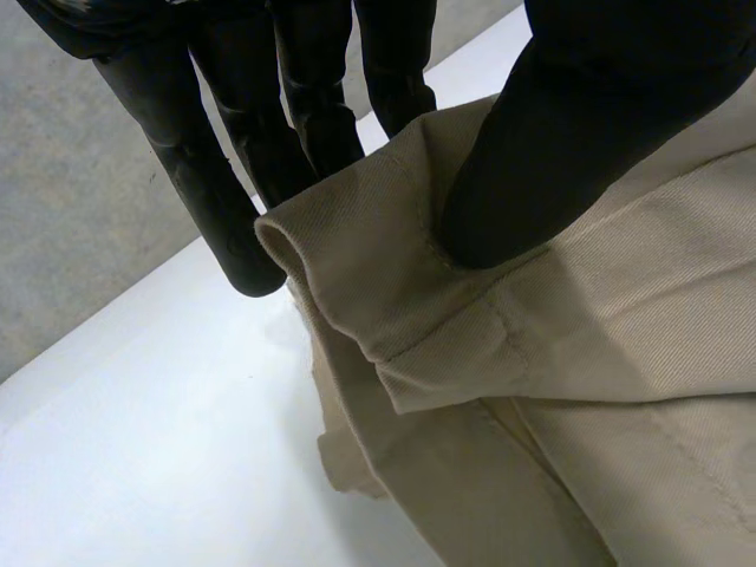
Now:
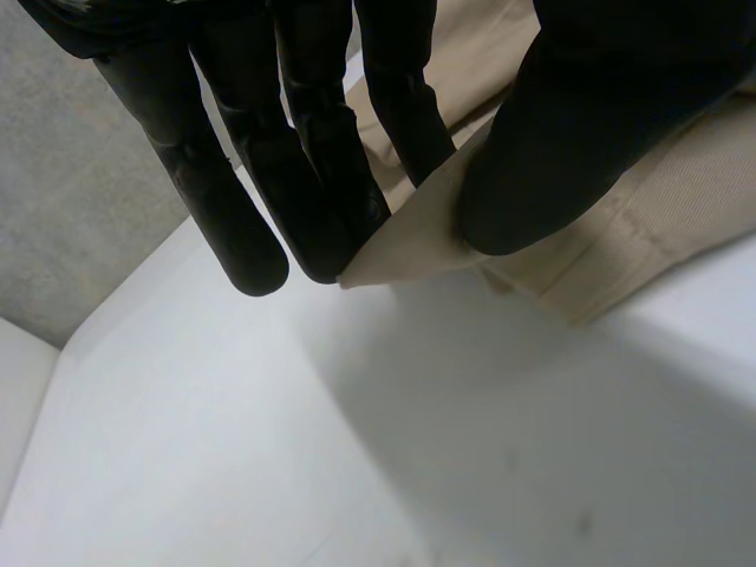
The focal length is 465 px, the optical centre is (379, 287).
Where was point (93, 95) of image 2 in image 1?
[54, 175]
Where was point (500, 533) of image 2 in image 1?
out of view
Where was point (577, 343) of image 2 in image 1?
[394, 517]
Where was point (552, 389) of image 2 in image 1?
[373, 550]
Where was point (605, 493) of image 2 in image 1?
out of view
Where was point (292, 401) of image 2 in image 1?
[203, 521]
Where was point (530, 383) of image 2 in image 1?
[363, 542]
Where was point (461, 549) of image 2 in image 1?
out of view
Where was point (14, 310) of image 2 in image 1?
out of view
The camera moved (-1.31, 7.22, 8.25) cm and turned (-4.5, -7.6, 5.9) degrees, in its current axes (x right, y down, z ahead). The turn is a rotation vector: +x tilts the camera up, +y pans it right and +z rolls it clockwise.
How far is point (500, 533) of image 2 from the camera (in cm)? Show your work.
Match in image 1: out of view, so can't triangulate
Depth by eye ≈ 11.9 cm
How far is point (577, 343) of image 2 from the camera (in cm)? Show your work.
Match in image 1: (394, 517)
Lens distortion: small
Corrected for the turn = (394, 517) rotated by (4.5, 7.6, -5.9) degrees = (476, 471)
Disparity in y = 471 - 343 = 128 px
Pixels from centre = 471 - 287 = 184 px
Depth = (focal length × move down - pixels from centre × move ahead) / disparity = (465 × 7.22 - 184 × 8.25) / 128 = (3357.3 - 1518) / 128 = 1839.3 / 128 = 14.4 cm
